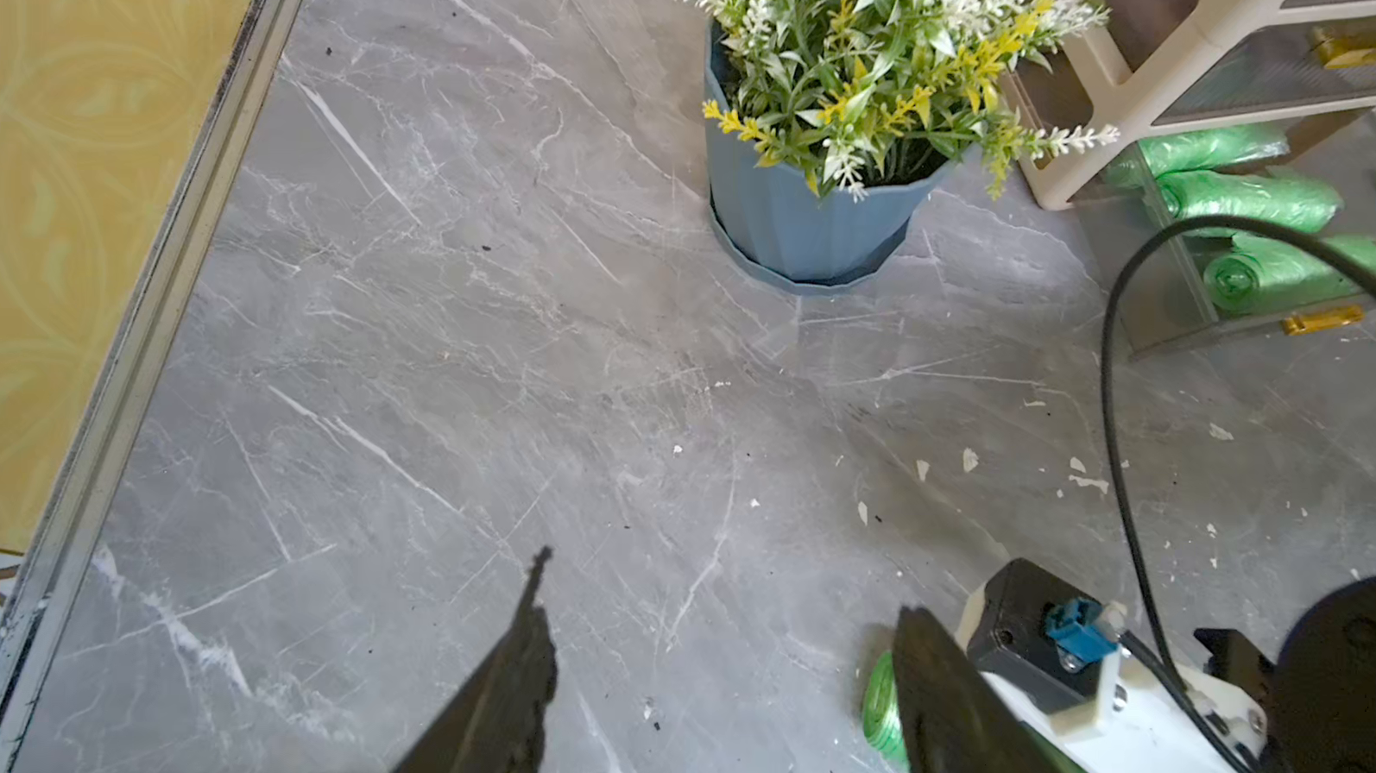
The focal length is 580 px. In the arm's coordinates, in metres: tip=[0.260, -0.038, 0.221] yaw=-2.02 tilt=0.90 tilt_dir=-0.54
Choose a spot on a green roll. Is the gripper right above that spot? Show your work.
Green roll: at (1267, 276)
Spot straight below the gripper: (669, 610)
Offset right in the image ≈ 0.351 m
Offset up in the image ≈ 0.167 m
Image right, in the arm's axes = (cos(yaw), sin(yaw)) = (cos(-2.02), sin(-2.02)) = (-0.434, -0.901)
Image up, in the arm's axes = (-sin(yaw), cos(yaw)) = (0.901, -0.434)
Move = offset right * image right + offset up * image up = 0.351 * (-0.434, -0.901) + 0.167 * (0.901, -0.434) = (-0.002, -0.389) m
New position = tip + move = (0.260, -0.038) + (-0.002, -0.389) = (0.258, -0.427) m
Distance to move = sqrt((-0.002)^2 + (-0.389)^2) = 0.389 m
Lined up (within 0.02 m)? 0.389 >= 0.02, so no
